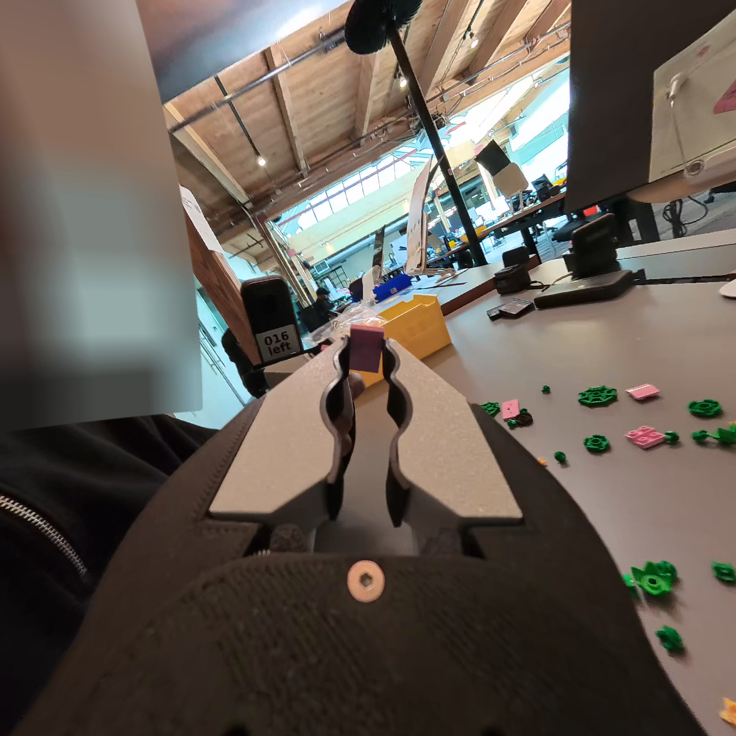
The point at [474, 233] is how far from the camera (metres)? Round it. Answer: Roughly 1.66 metres.
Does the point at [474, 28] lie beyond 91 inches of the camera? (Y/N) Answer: Y
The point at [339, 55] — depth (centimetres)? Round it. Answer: Roughly 383 centimetres.
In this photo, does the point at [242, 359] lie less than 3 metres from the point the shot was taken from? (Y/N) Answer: Y
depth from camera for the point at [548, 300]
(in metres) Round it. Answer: Estimated at 0.53 metres.
